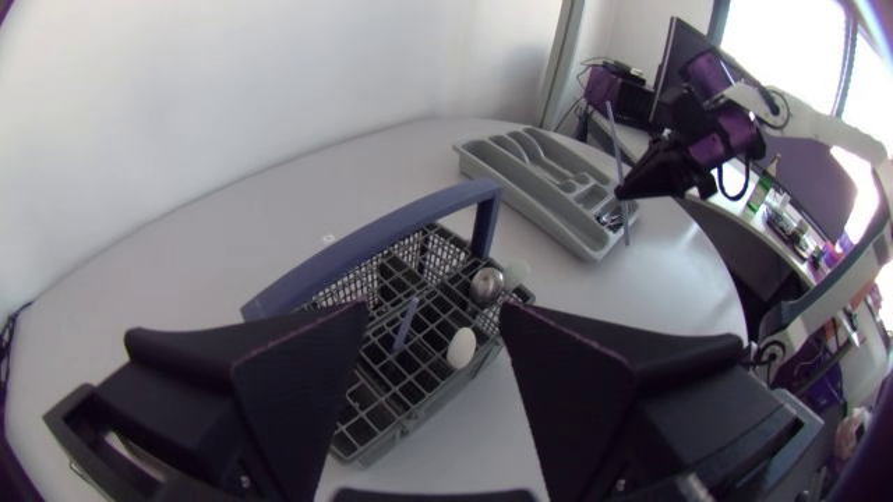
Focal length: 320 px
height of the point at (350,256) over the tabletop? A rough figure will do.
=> 22cm.
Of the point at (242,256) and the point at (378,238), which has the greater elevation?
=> The point at (378,238).
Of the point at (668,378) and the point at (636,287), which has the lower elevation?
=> The point at (636,287).
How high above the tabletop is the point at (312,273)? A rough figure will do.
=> 21cm.
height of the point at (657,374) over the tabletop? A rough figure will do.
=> 30cm.
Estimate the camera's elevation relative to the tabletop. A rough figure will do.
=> 34cm.
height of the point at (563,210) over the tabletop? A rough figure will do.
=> 2cm.
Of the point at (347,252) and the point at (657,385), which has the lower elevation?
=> The point at (347,252).
